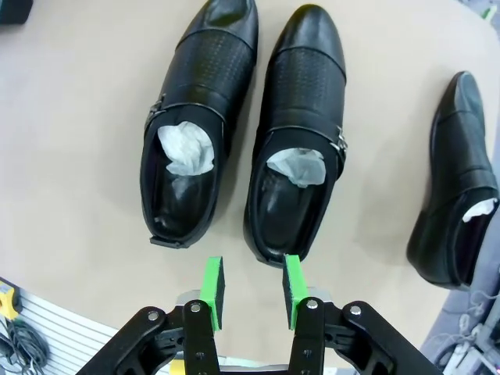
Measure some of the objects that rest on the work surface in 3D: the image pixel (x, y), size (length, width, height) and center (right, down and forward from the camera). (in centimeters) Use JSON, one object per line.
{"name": "black leather shoe", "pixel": [302, 104], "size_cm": [25.1, 7.7, 9.6], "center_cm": [4.8, -6.5, 25.9]}

